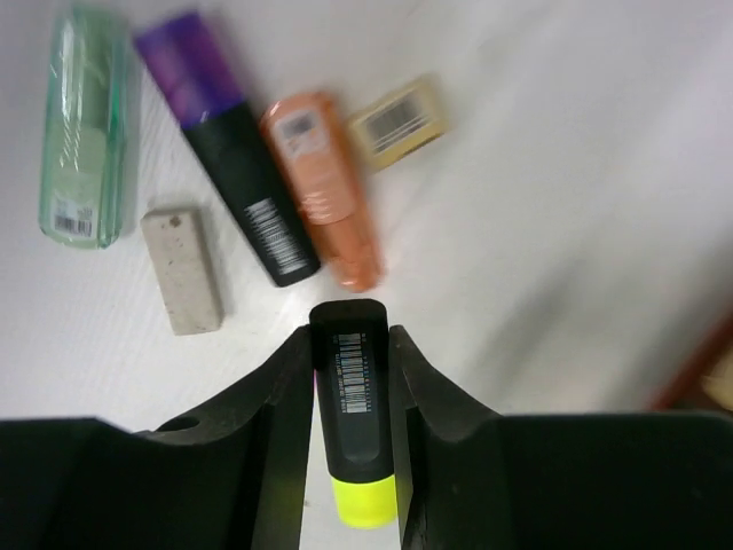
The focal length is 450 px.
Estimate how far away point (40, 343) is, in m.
0.206
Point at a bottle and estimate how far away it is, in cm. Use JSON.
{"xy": [187, 65], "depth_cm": 15.2}
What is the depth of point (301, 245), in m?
0.187
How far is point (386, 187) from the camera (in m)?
0.191
